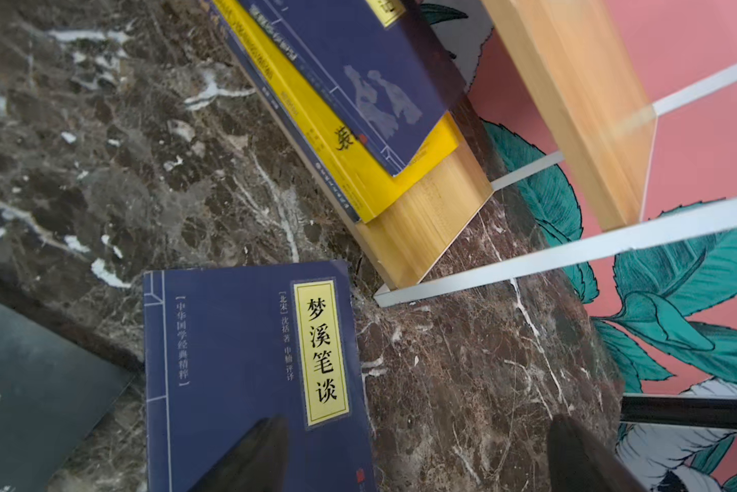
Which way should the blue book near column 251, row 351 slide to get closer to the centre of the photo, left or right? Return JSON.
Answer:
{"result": "right"}
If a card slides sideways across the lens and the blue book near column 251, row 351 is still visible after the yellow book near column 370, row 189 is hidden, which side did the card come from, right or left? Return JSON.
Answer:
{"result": "right"}
